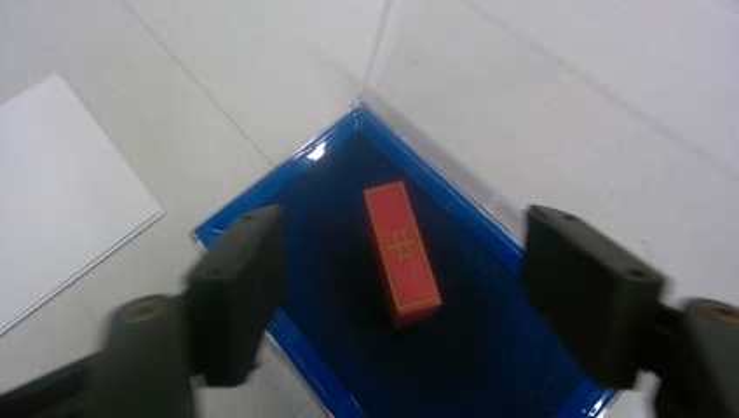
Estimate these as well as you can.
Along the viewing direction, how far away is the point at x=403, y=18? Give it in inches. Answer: 7.8 inches
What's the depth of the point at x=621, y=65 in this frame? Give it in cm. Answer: 18.0 centimetres
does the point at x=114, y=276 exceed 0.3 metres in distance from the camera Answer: nope
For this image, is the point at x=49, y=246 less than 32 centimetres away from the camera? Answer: yep
